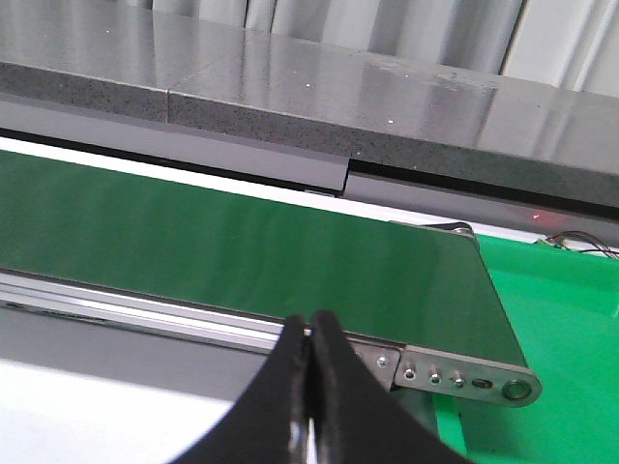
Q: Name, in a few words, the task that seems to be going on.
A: Possibly conveyor handling, but nothing is being held
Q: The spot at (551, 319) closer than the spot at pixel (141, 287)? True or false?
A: False
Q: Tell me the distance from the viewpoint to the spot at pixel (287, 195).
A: 59.0 cm
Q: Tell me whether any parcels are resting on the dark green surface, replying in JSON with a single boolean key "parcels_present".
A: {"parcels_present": false}
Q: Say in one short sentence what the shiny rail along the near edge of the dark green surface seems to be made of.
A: It seems to be made of metal.
